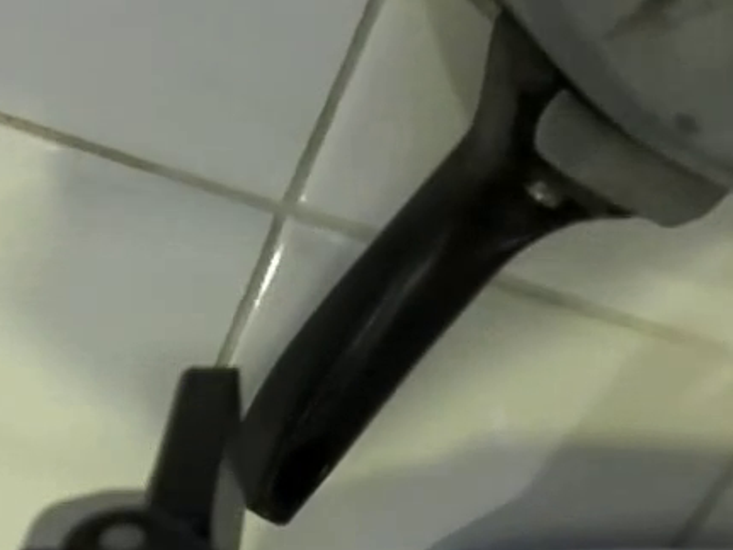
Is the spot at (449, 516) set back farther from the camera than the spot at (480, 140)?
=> yes
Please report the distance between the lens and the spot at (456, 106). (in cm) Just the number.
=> 22.0
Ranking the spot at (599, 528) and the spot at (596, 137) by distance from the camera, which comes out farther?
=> spot at (599, 528)
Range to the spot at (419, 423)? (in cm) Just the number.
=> 26.1
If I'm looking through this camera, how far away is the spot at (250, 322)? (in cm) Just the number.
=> 24.5
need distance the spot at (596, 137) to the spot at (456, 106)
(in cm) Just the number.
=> 5.3
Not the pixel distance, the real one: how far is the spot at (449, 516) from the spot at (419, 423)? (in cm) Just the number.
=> 2.8
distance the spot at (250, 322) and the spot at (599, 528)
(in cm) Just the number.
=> 9.6
